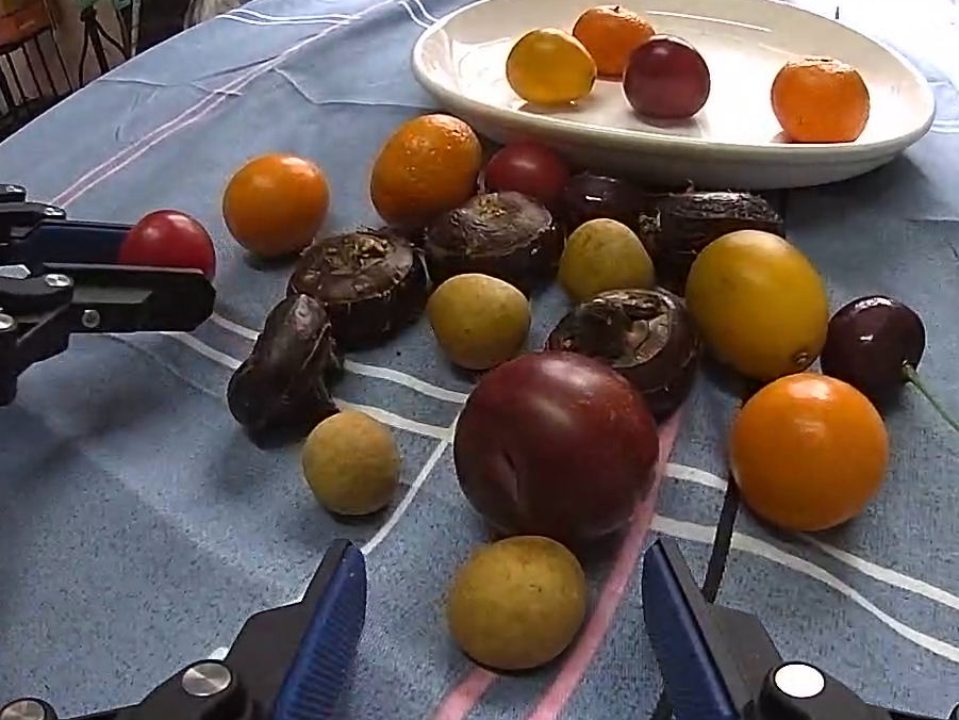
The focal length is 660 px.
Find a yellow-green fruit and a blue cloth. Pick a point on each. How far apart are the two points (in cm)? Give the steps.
Yellow-green fruit: pixel (516, 596), depth ≈ 11.1 cm
Blue cloth: pixel (50, 544), depth ≈ 13.0 cm
Difference across the image ≈ 11.4 cm
Depth difference = 13.0 - 11.1 = 1.9 cm
Straight-line distance = sqrt(difference across the image^2 + depth difference^2) = sqrt(11.4^2 + 1.9^2) = 11.6 cm
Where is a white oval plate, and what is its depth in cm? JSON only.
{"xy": [747, 34], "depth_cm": 34.1}
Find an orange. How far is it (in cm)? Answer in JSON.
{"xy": [807, 448], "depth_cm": 12.2}
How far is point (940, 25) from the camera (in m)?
0.45
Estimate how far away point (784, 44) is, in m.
0.33
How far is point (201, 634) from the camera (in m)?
0.12
